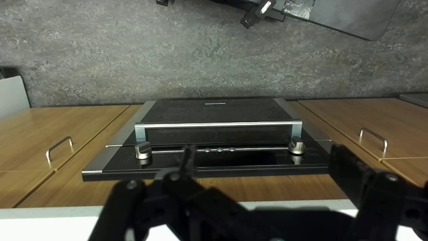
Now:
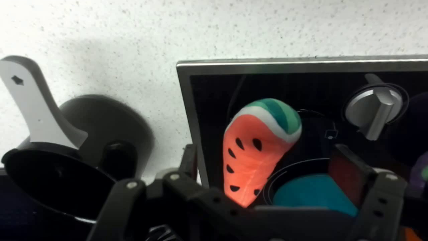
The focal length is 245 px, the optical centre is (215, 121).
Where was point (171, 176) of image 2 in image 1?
on the gripper
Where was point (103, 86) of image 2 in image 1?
out of view
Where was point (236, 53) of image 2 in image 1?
out of view
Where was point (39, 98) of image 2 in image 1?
out of view
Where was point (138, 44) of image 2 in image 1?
out of view
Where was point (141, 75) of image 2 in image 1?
out of view
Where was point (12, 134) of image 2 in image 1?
out of view
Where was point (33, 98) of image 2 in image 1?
out of view
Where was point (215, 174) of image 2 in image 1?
out of view
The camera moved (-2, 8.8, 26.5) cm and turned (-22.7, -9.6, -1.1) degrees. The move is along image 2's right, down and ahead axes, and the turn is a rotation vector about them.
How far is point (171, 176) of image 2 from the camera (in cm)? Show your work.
In image 1: it moves with the camera, so can't triangulate
Depth: about 11.4 cm
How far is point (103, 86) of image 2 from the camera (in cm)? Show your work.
In image 1: out of view, so can't triangulate
Depth: about 24.3 cm
